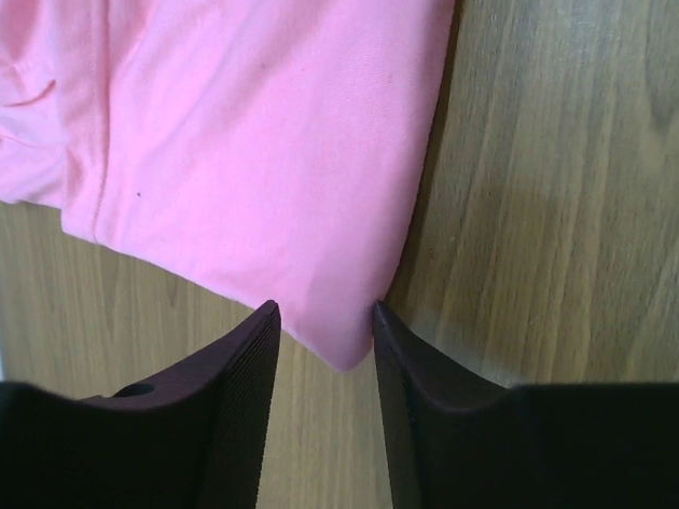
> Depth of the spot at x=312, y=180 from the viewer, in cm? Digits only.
16.0
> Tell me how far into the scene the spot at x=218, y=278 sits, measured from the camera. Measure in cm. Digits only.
19.5
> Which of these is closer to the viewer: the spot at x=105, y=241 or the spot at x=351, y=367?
spot at x=351, y=367
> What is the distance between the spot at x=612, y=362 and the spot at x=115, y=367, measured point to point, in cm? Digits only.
30.8
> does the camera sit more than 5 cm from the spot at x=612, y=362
Yes.
